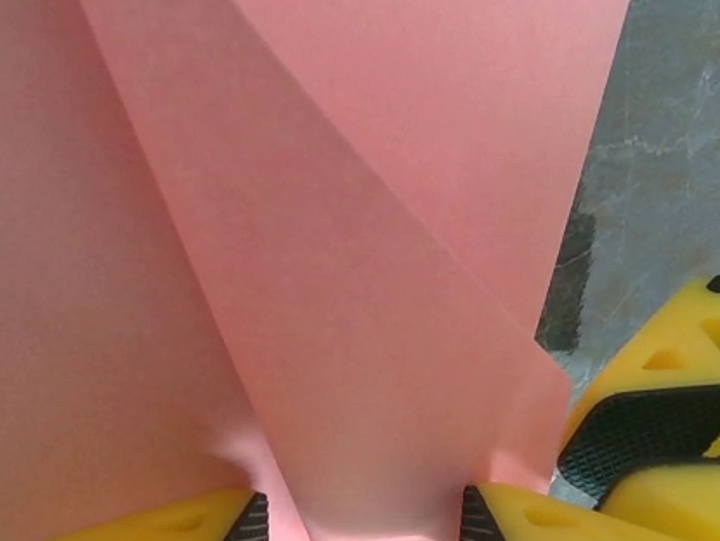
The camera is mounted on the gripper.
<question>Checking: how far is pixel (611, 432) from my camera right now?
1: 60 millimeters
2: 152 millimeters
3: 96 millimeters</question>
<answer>3</answer>
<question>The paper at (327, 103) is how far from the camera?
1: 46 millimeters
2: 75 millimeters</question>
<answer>2</answer>
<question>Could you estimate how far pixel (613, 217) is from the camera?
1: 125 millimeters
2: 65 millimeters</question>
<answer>1</answer>
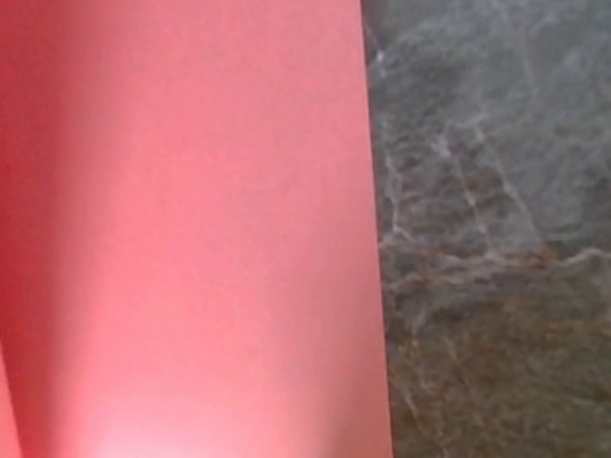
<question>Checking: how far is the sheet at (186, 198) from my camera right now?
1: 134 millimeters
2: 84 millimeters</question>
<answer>2</answer>
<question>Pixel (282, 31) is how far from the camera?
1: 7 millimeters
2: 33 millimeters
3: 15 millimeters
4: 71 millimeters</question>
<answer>4</answer>
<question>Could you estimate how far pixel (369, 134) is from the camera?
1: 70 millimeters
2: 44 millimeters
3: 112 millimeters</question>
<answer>1</answer>
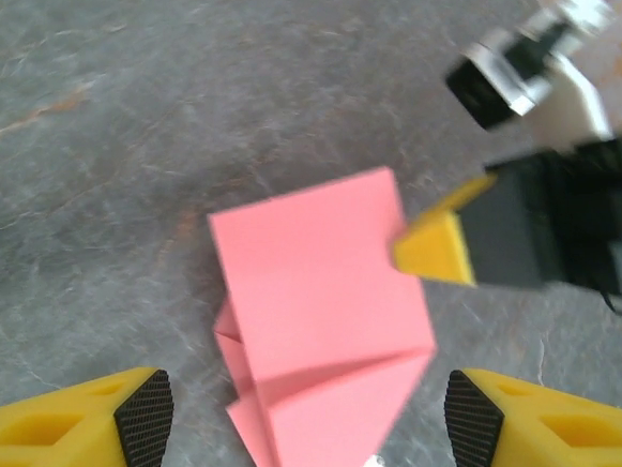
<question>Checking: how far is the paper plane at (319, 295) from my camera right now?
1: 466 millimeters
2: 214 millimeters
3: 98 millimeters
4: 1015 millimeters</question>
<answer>2</answer>
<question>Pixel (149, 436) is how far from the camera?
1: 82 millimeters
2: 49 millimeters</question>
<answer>1</answer>
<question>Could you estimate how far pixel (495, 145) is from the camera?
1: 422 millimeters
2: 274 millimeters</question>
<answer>1</answer>
